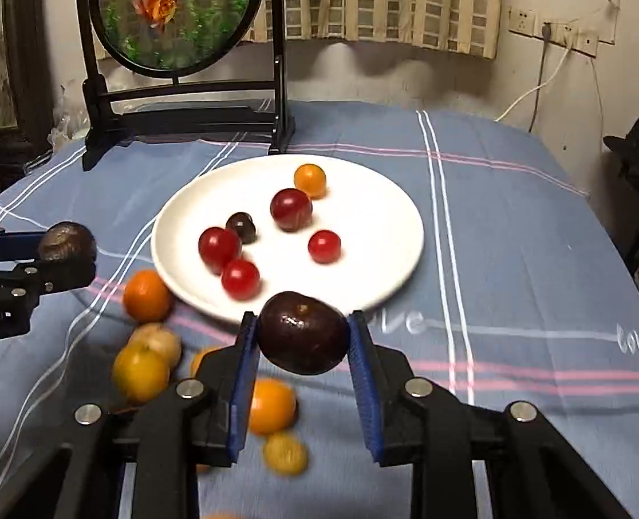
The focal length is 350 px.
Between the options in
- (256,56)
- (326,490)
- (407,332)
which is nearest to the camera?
(326,490)

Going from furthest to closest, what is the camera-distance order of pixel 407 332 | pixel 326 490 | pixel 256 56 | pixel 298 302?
pixel 256 56, pixel 407 332, pixel 326 490, pixel 298 302

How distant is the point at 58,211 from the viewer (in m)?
0.39

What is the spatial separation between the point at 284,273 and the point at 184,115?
14.32 inches

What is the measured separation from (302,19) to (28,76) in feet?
4.04

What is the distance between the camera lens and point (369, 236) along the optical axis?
0.34 meters

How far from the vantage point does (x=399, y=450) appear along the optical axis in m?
0.07

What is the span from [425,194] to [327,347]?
32.3cm

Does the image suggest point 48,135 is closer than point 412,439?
No

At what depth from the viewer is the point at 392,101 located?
1049 mm

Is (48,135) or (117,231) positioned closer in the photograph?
(117,231)

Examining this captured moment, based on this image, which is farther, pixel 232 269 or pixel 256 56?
pixel 256 56

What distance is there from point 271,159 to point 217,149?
14.9 centimetres

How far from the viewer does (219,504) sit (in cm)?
16.6

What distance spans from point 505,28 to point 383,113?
665 mm

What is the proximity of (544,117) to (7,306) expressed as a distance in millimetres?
1296

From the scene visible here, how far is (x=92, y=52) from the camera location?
430 mm

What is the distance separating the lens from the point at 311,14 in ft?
2.77

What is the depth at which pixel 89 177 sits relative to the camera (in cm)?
46.2

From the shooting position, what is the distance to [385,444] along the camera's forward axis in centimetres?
6.6

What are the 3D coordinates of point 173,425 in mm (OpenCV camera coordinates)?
(-30, 36, 64)

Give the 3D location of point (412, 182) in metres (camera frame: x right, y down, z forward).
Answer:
(0.114, -0.092, 0.411)

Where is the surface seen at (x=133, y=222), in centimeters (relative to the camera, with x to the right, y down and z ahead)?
(-21.5, -4.0, 36.7)
